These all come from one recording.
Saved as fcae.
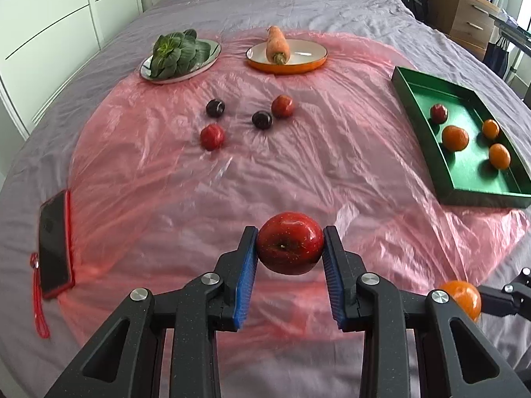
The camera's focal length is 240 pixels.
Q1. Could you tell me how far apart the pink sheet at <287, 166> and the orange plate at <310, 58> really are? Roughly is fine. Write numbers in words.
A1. Thirty centimetres

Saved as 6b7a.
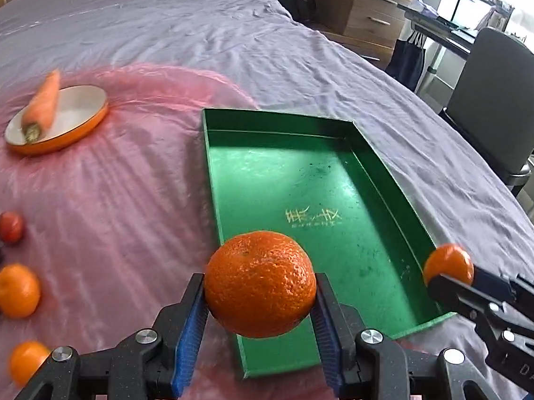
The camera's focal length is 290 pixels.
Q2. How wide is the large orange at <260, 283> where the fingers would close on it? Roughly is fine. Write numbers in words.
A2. Four centimetres

